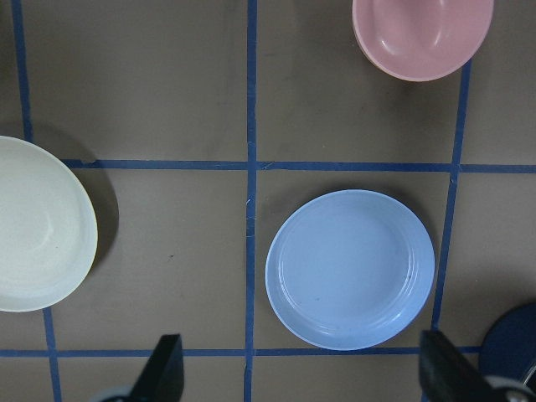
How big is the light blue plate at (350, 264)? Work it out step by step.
Real span ~ 19.9 cm
Opposite edges: (265, 270), (434, 270)
Span in pixels = 434 - 265 = 169 px
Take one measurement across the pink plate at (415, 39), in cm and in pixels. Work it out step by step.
Real span ~ 12.2 cm
Opposite edges: (358, 40), (482, 40)
Span in pixels = 482 - 358 = 124 px
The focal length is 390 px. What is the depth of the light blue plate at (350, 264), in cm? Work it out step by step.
Distance from the camera = focal length * real span / span in pixels = 390 * 19.9 / 169 = 45.9 cm
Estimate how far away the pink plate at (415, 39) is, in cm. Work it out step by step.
Distance from the camera = focal length * real span / span in pixels = 390 * 12.2 / 124 = 38.4 cm
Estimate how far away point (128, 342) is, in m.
0.489
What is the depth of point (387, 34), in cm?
41.3
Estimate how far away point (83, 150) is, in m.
0.435
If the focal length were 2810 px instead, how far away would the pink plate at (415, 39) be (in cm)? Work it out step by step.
Distance from the camera = focal length * real span / span in pixels = 2810 * 12.2 / 124 = 276.5 cm
